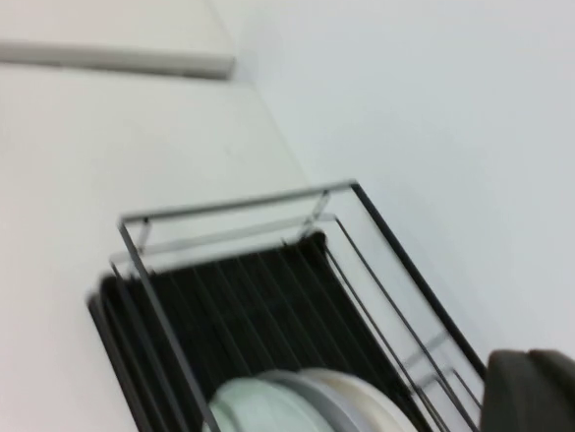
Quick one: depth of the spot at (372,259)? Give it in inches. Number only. 29.1
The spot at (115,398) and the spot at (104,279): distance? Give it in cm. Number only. 10.7
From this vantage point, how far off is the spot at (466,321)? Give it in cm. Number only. 65.3
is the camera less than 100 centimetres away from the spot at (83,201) Yes
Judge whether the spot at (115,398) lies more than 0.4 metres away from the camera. Yes
